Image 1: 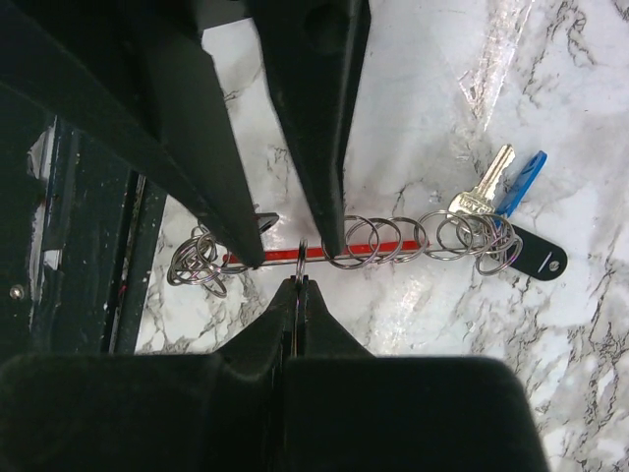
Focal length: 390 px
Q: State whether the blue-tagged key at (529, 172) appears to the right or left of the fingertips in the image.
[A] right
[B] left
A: A
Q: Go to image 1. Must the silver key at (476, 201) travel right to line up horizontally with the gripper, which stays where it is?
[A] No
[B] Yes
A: A
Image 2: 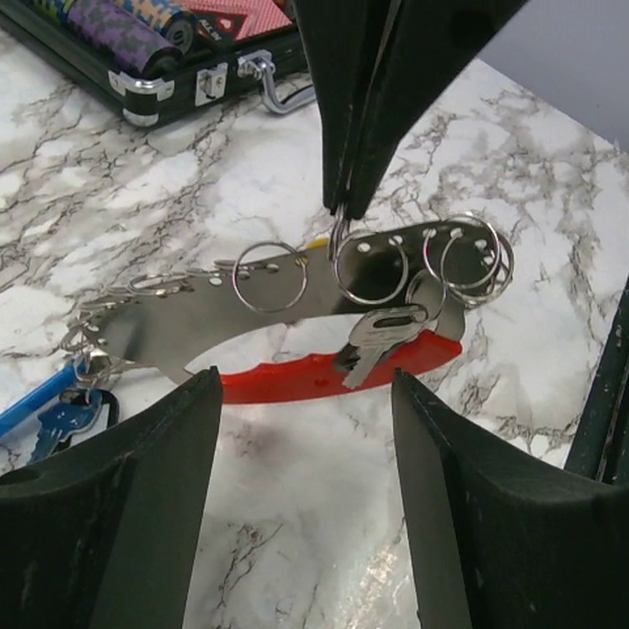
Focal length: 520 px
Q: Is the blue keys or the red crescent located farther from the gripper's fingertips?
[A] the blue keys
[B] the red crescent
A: A
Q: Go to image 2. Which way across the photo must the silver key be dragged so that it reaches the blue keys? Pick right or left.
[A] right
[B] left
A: B
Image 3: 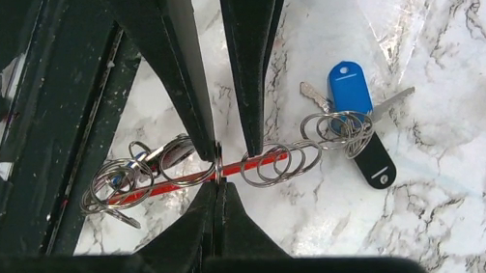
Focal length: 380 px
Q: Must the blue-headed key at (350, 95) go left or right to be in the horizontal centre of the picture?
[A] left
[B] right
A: A
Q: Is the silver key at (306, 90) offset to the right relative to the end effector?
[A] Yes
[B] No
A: A
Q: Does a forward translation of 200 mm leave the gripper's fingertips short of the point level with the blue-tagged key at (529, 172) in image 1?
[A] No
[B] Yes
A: A
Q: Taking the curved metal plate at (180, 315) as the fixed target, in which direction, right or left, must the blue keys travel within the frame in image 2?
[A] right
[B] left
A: A
